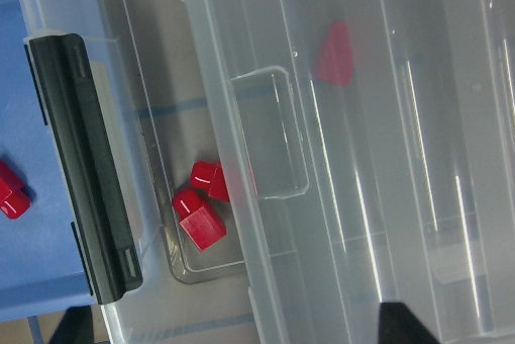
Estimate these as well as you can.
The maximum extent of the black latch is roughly 17 centimetres.
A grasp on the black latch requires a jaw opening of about 3 centimetres.
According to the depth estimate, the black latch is 29 centimetres from the camera.
